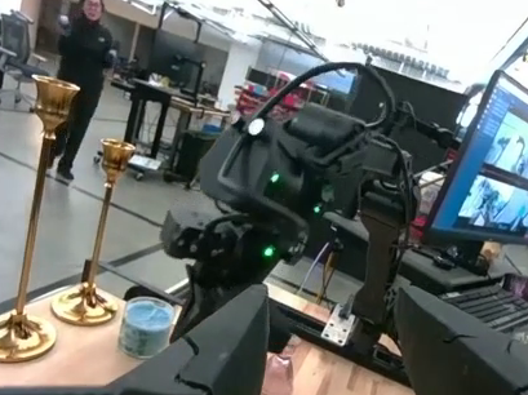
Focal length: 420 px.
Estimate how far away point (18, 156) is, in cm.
322.7
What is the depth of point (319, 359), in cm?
81.8
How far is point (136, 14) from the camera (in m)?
4.344
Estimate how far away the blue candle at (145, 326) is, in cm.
44.1
